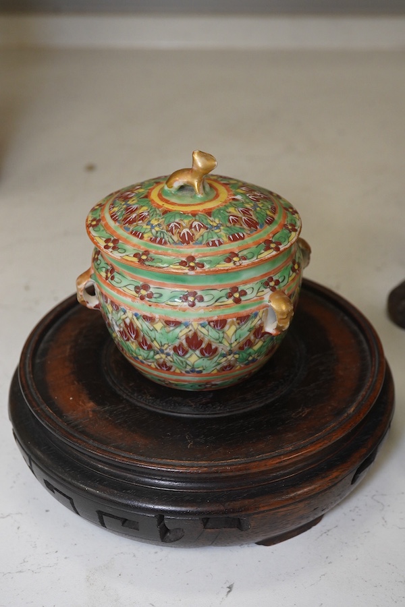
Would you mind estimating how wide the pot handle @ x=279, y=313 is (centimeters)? 1.2 centimeters
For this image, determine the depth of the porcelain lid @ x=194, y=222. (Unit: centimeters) 52.0 centimeters
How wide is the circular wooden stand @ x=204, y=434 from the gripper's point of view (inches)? 7.2 inches
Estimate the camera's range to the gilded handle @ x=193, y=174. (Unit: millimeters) 527 millimeters
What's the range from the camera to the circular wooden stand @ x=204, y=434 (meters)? 0.534 meters
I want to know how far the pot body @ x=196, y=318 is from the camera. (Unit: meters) 0.518 meters
